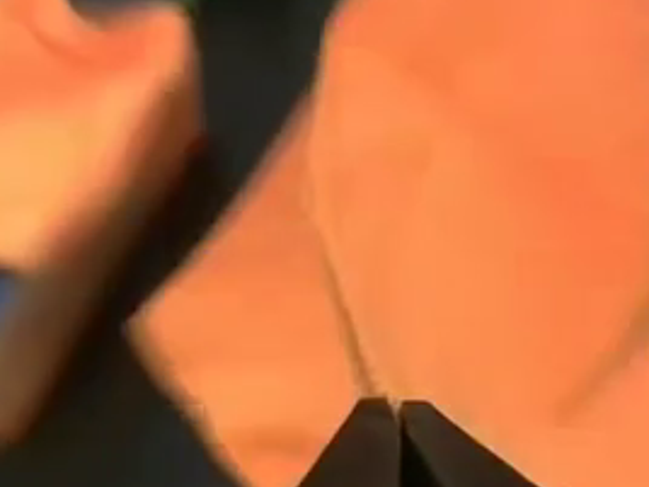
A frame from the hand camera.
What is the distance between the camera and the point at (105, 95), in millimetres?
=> Roughly 437 mm
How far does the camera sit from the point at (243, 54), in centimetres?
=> Roughly 53.9 cm
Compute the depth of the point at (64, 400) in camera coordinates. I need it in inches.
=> Roughly 15.3 in
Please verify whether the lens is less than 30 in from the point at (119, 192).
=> Yes
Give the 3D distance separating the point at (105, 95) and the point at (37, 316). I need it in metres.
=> Roughly 0.133 m
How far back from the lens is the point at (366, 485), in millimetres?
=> Roughly 76 mm
